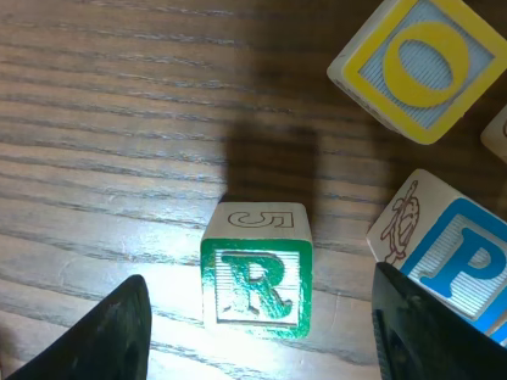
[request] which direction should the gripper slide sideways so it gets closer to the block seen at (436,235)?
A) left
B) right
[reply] B
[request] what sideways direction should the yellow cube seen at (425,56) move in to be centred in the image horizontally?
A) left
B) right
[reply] A
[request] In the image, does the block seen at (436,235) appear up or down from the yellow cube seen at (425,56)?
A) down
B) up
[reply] A
